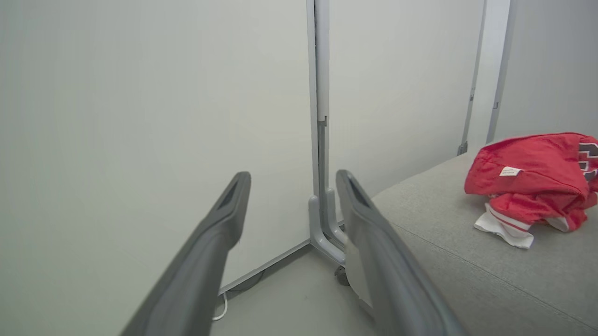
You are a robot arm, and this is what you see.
Where in the image do you see the clothing, and how far from the camera (in centimetres)? It may not be in the frame, in which case answer 'absent'. -> (533, 182), 33.2 cm
What distance is there between pixel (135, 51) and pixel (335, 42)? (Unit: centimetres) Leave out the unit. -> 50.9
How far is pixel (395, 201) from where the picture was taken? (Unit: centimetres) Leave out the unit. -> 50.9
